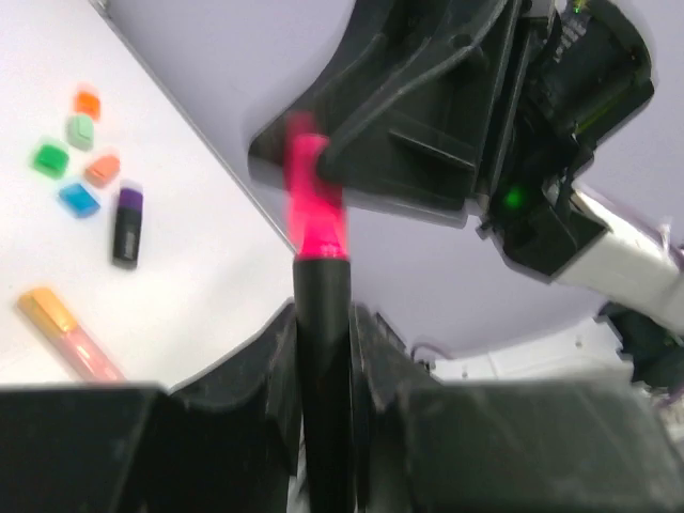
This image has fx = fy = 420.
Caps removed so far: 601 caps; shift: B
Q1. Report the point-to-point distance between the point at (372, 174) and the point at (200, 285). (in cm)
A1. 40.9cm

Q2. From where the camera stands, is the point at (410, 155) or the black pen at (322, 374) closer?
A2. The black pen at (322, 374)

Q3. how much further back is the point at (366, 63) compared to the point at (255, 409)
(in cm)
A3. 8.9cm

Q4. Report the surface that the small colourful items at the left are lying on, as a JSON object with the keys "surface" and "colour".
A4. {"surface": "tabletop", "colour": "white"}

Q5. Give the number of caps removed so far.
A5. 601 caps

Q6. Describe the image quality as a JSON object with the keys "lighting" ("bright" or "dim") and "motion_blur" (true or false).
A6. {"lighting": "bright", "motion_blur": true}

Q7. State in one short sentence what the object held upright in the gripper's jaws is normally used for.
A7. It is a marker, normally used for writing or drawing.

